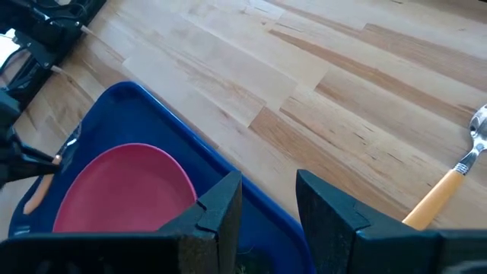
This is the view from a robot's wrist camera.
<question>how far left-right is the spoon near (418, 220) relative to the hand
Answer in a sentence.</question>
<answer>Laterally, the spoon near (418, 220) lies away from the gripper tips by 16.1 centimeters to the right.</answer>
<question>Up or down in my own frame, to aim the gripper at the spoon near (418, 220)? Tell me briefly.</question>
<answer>The gripper should go down.</answer>
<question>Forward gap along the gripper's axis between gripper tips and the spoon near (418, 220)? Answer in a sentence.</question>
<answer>The axial distance from the jaws to the spoon near (418, 220) is 10.6 centimeters.</answer>
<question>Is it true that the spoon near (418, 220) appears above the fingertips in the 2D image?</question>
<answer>No.</answer>
